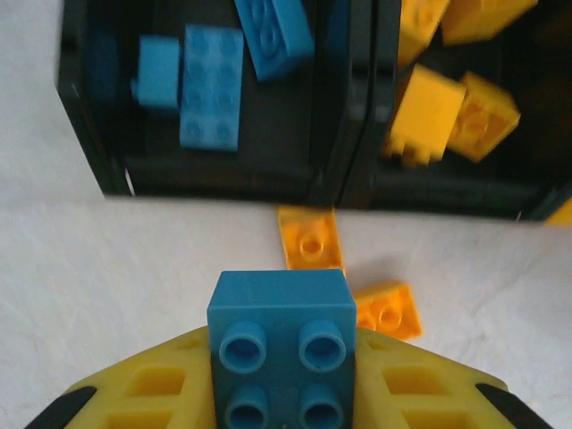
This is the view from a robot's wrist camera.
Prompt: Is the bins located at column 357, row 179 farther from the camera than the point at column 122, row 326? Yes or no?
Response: no

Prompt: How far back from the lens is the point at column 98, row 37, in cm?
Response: Maybe 14 centimetres.

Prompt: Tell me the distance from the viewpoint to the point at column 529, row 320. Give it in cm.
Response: The depth is 23 centimetres.

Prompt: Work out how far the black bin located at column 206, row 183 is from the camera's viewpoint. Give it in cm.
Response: Close to 18 centimetres.

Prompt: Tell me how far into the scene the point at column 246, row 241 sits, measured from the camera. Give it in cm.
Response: It's about 22 centimetres away.

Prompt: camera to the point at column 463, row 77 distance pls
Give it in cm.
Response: 22 centimetres or so.

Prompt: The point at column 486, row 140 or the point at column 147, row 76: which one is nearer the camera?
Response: The point at column 147, row 76.

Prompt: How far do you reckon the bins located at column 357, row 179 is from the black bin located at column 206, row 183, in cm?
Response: Just about 8 centimetres.

